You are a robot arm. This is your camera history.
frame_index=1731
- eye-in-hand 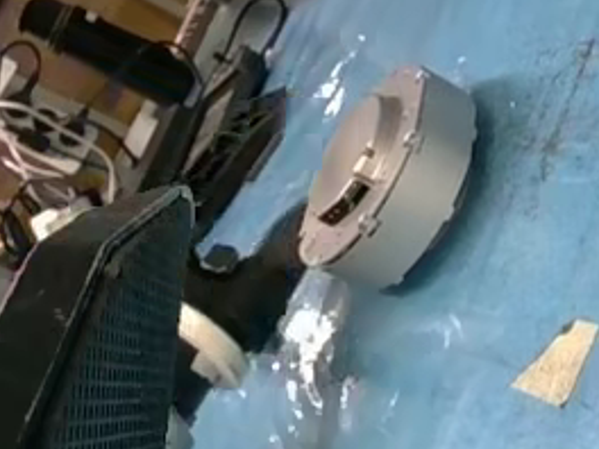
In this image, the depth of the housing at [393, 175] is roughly 12.8 inches.
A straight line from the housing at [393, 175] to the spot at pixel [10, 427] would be 10.6 inches long.
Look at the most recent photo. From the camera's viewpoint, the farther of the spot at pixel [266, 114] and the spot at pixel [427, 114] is the spot at pixel [266, 114].
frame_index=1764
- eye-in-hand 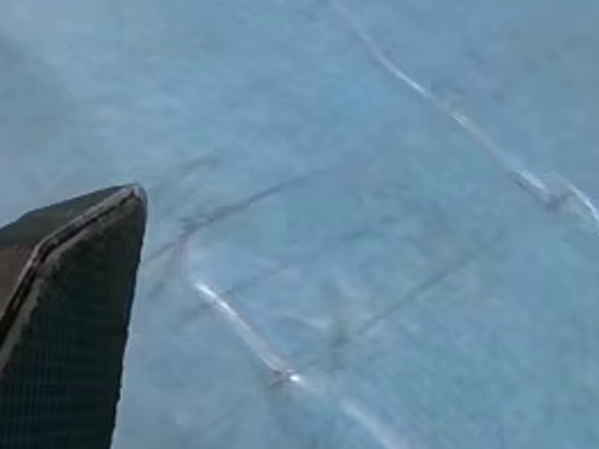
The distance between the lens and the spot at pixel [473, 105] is 8.0 inches.
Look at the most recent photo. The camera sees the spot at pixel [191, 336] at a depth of 6.5 inches.
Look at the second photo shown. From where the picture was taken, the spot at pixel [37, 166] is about 8.1 inches away.
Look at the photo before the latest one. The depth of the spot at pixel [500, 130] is 12.7 inches.
